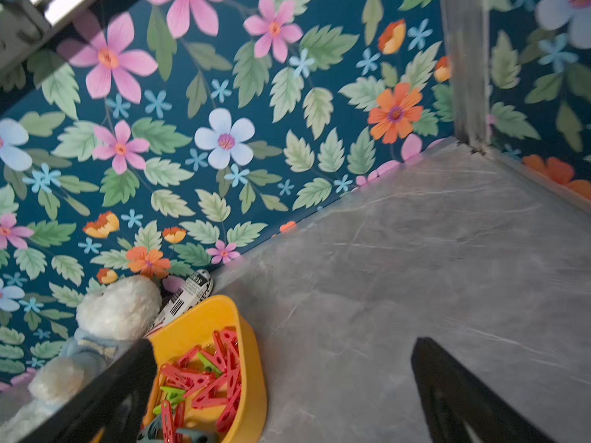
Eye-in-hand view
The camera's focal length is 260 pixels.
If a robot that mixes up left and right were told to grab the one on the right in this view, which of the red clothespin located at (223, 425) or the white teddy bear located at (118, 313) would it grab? the white teddy bear
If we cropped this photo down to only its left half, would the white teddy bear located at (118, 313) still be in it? yes
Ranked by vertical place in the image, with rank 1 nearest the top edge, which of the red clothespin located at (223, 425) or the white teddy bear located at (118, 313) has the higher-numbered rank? the red clothespin
